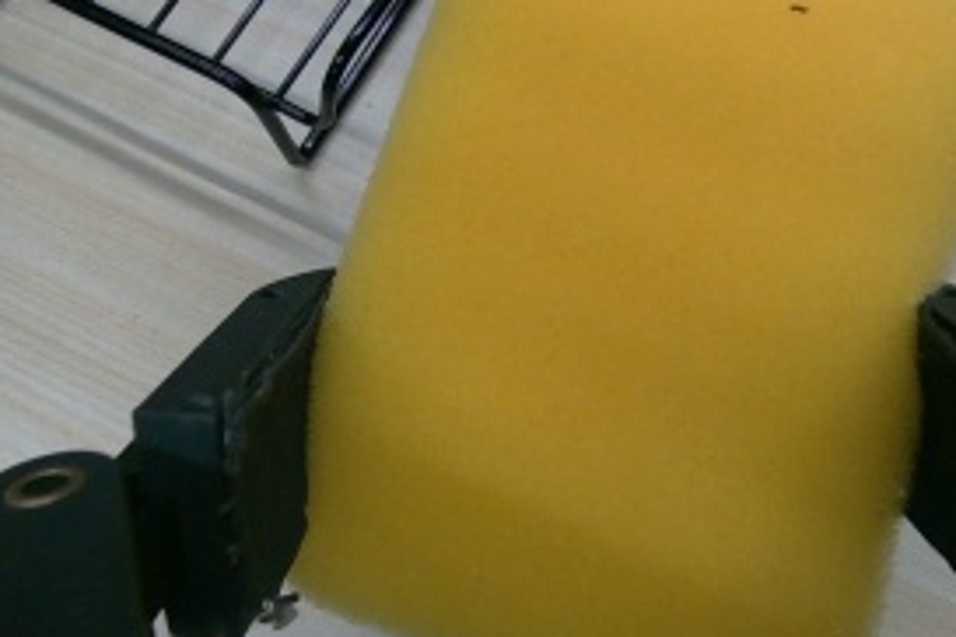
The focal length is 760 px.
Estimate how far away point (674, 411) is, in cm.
8.5
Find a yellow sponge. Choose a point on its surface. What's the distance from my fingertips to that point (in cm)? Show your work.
Where the fingertips would meet: at (594, 313), depth ≈ 11.2 cm
Yellow sponge: at (677, 180), depth ≈ 8.7 cm
Forward = object depth - fingertip depth = 8.7 - 11.2 = -2.5 cm
Right of the fingertips ≈ 0.8 cm
Down from the fingertips ≈ -1.7 cm
Total distance = √(forward² + right² + down²) = √((-2.5)² + 0.8² + (-1.7)²) = 3.1 cm
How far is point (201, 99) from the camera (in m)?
0.211
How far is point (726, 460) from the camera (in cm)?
8.4
